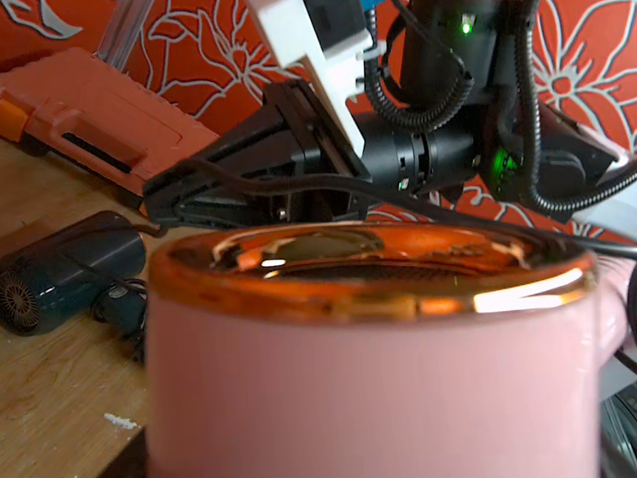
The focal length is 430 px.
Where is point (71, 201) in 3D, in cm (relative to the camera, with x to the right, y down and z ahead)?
(-29.1, -4.7, 55.2)

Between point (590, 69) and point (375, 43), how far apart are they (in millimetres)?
551

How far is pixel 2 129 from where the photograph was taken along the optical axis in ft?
1.79

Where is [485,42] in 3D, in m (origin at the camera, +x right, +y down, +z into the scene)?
(0.095, -0.104, 0.220)

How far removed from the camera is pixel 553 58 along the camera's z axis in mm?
585

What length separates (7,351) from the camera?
16.49 inches

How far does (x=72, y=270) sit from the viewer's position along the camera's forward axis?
424mm

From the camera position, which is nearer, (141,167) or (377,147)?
(377,147)

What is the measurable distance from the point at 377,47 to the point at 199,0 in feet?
2.10

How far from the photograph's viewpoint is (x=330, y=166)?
0.24 metres

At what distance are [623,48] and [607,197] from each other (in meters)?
0.44

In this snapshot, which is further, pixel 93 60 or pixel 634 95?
pixel 93 60

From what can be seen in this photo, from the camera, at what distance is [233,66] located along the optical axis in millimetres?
752

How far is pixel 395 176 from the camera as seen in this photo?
0.26 meters

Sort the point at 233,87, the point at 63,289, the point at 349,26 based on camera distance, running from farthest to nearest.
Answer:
1. the point at 233,87
2. the point at 63,289
3. the point at 349,26

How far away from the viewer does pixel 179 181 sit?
24.3cm

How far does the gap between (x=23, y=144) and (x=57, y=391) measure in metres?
0.30

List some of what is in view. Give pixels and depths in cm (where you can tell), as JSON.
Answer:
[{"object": "dark teal dryer", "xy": [60, 273], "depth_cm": 41.6}, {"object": "cord", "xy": [636, 306]}, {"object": "pink barrel", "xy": [365, 397], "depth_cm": 5.8}, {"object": "orange case", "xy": [80, 118], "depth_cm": 56.7}]
